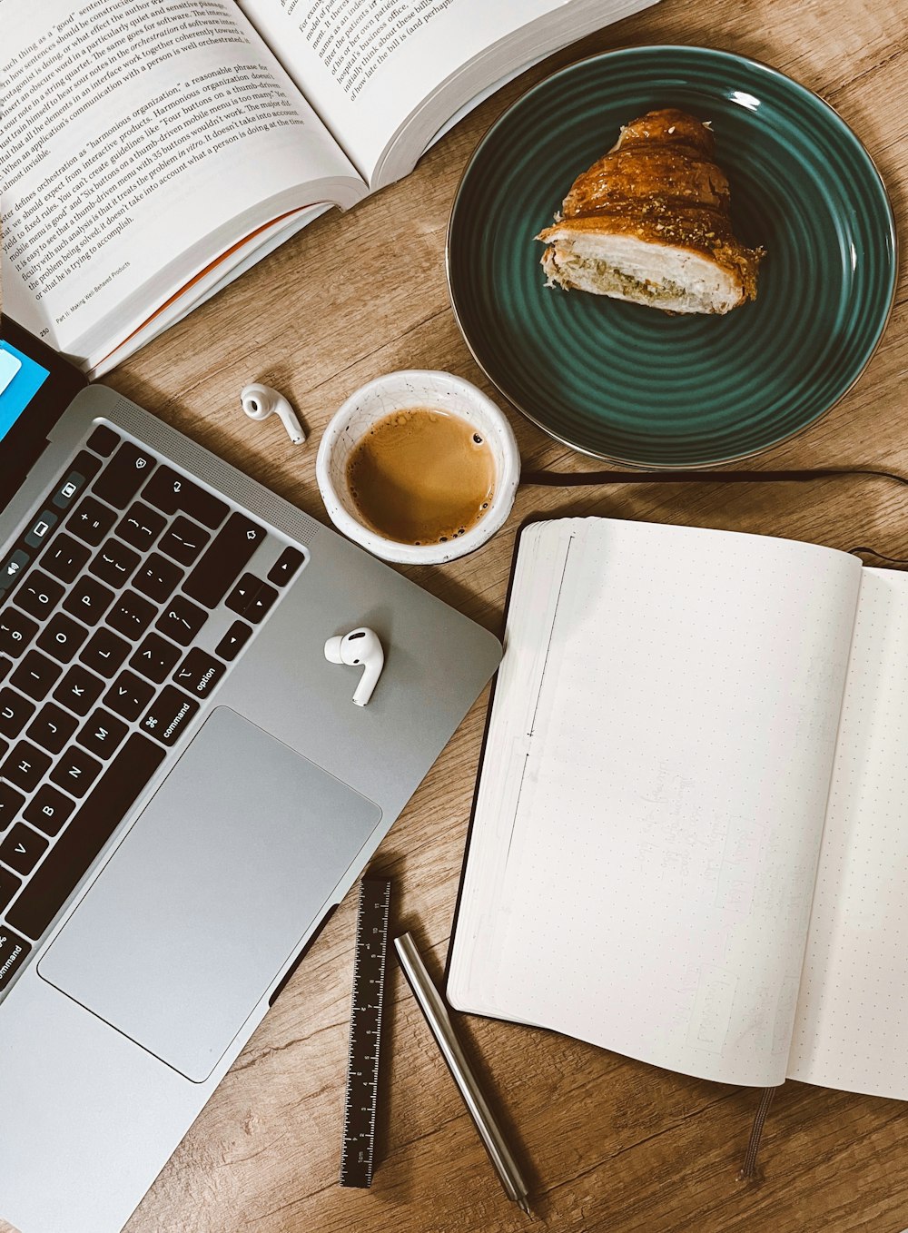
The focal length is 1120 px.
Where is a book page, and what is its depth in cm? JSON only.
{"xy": [666, 795], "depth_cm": 45.5}
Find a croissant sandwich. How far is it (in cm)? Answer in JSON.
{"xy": [654, 222], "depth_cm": 44.4}
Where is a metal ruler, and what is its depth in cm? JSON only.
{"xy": [365, 1033], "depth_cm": 48.3}
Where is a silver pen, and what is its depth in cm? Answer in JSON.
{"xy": [460, 1070], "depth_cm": 48.1}
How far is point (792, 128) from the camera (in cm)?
46.2
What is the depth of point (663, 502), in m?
0.489
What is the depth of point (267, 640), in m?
0.469
